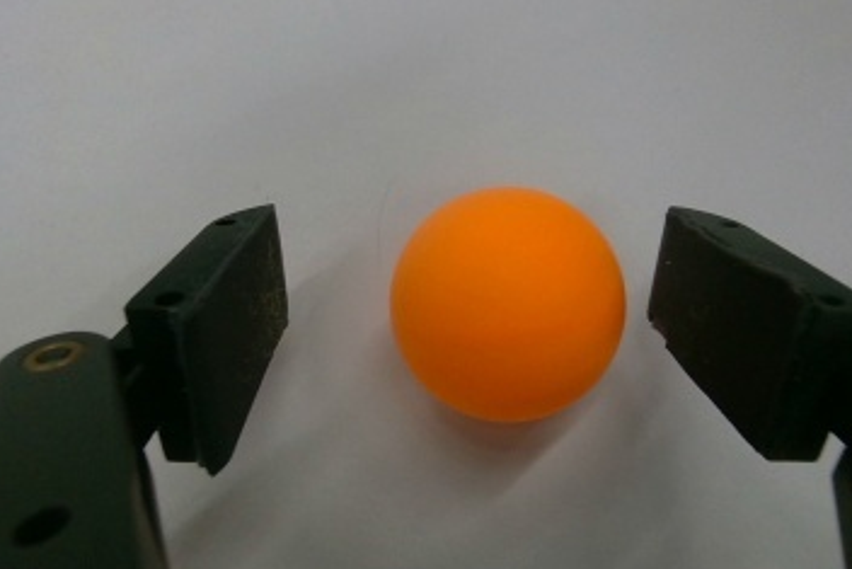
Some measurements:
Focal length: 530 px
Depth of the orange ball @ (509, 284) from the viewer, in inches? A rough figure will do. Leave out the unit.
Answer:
3
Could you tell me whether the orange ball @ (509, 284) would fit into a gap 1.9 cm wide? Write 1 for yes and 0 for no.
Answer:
0
